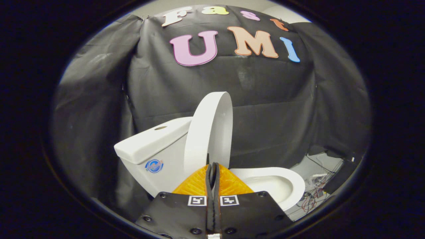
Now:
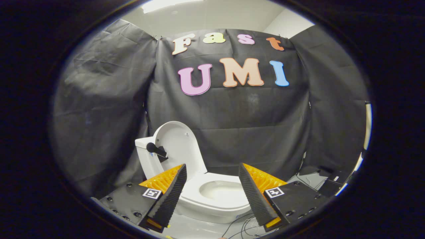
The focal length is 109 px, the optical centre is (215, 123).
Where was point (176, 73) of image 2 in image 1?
[167, 43]
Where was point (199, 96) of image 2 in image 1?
[201, 66]
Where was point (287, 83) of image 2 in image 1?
[298, 59]
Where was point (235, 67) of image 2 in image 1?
[246, 36]
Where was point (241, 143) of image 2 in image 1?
[259, 124]
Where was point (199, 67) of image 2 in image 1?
[200, 34]
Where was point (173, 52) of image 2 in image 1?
[163, 24]
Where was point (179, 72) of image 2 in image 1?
[172, 41]
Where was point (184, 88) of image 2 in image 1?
[179, 59]
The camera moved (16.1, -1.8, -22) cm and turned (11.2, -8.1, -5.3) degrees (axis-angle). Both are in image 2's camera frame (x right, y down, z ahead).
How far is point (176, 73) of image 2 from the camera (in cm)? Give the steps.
Same point in image 1: (167, 43)
Lens distortion: too large to triangulate
Estimated depth: about 83.1 cm
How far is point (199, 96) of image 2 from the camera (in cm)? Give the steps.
Same point in image 1: (201, 66)
Lens distortion: too large to triangulate
Estimated depth: about 83.0 cm
